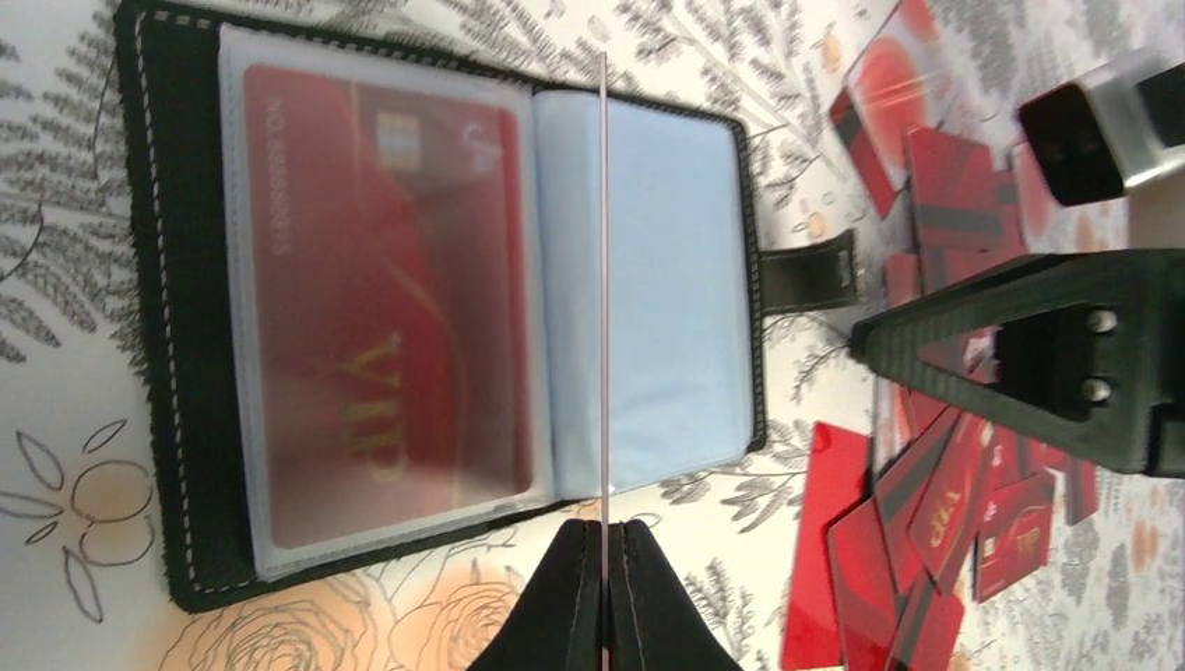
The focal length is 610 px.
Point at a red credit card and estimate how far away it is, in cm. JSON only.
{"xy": [389, 248], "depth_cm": 12.1}
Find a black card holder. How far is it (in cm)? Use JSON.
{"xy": [166, 31], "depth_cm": 10.3}
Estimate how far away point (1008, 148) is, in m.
0.325
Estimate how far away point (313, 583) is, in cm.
11.7
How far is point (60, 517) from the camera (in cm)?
9.5
